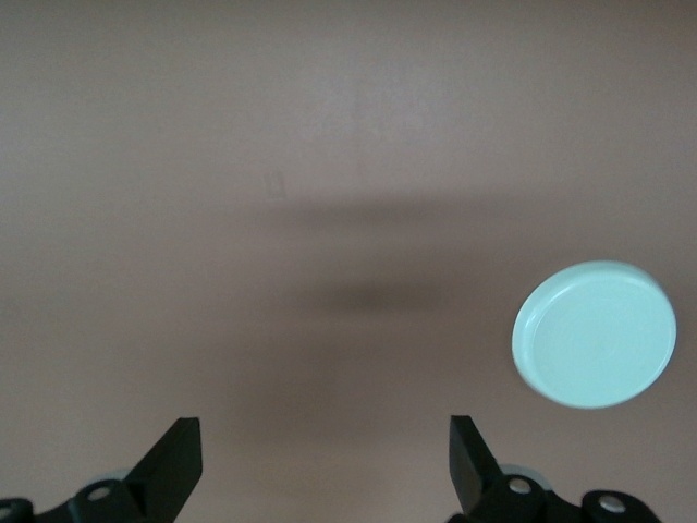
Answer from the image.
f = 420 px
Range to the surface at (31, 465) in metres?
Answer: It's roughly 0.584 m from the lens.
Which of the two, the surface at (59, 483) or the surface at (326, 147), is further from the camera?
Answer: The surface at (59, 483) is the farther one.
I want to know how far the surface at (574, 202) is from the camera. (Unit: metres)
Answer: Looks like 0.448 m.
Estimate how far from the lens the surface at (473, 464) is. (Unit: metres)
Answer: Approximately 0.117 m.
